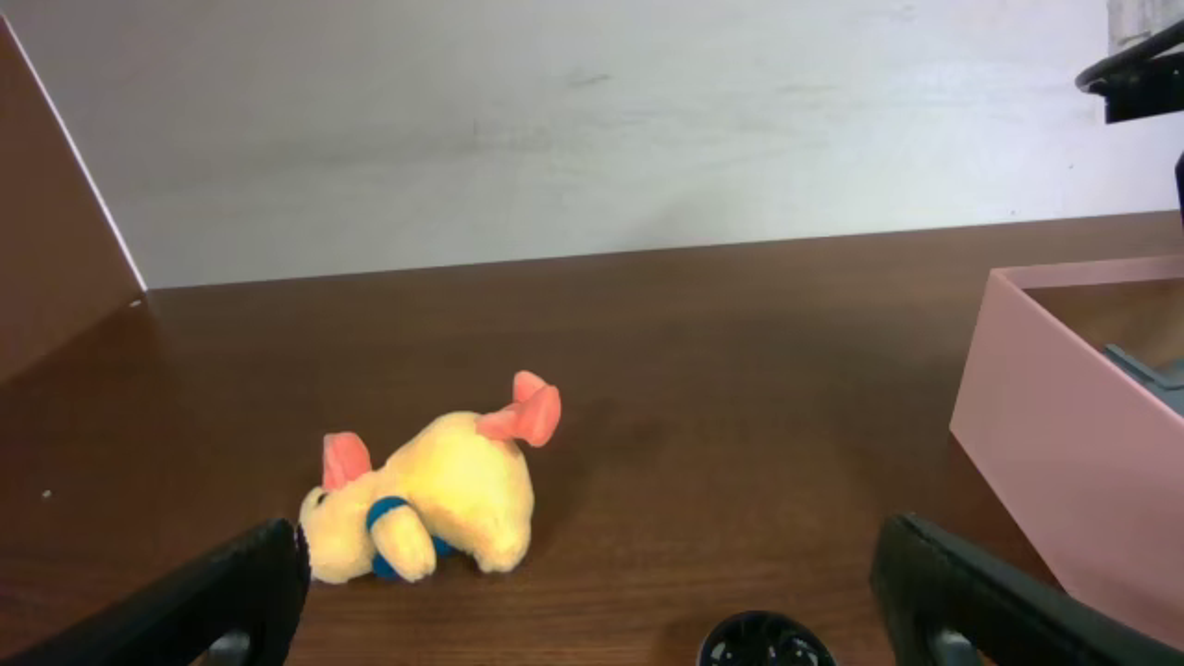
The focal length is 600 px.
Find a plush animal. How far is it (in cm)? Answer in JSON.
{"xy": [446, 500], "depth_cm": 28.8}
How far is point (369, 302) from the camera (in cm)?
58.7
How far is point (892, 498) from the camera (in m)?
0.31
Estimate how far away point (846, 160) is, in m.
0.57
